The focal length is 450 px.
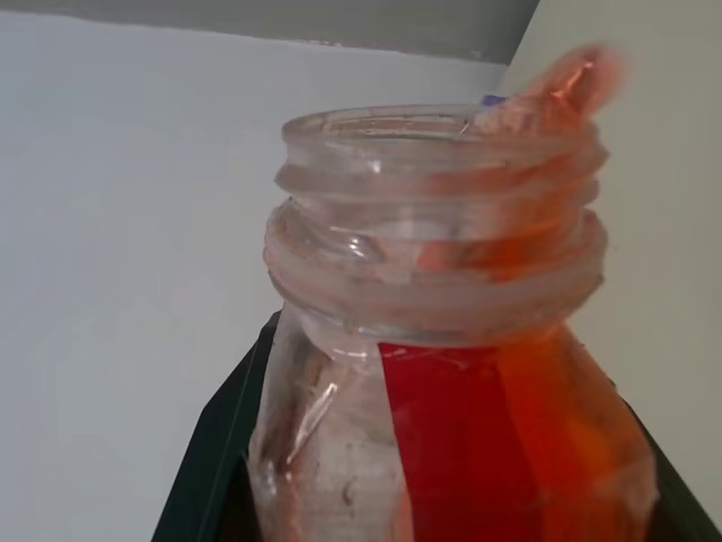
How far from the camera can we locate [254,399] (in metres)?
0.072

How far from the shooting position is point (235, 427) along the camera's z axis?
6.8 centimetres

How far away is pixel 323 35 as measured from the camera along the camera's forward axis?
0.760m

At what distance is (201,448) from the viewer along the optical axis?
6.5 cm

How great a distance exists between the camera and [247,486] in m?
0.064

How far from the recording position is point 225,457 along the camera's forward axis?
2.52 inches

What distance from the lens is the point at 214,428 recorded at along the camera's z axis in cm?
6.7

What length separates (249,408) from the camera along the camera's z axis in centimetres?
7.1
